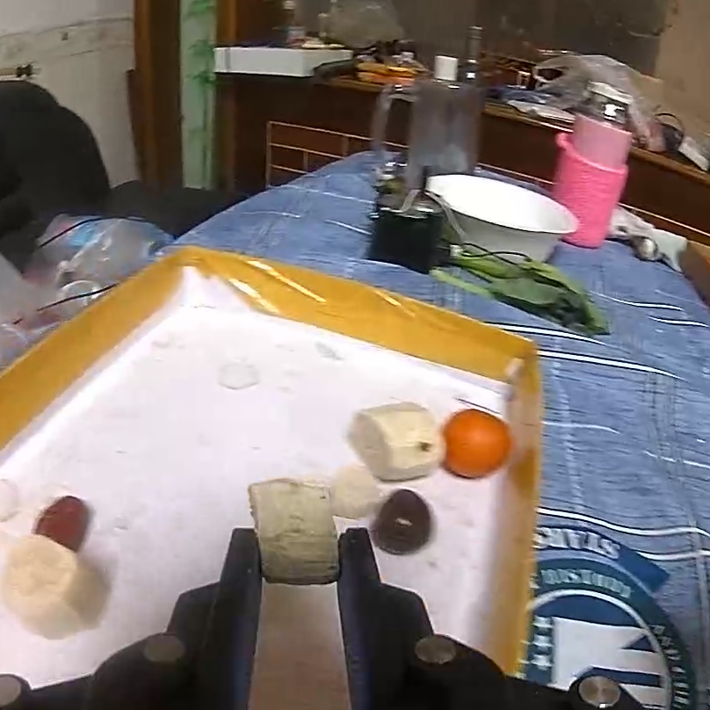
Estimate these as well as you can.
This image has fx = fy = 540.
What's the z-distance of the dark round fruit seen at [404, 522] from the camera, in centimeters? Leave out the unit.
21
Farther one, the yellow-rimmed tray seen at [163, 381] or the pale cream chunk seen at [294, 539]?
yellow-rimmed tray
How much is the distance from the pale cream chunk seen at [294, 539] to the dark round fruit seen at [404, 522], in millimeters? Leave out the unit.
112
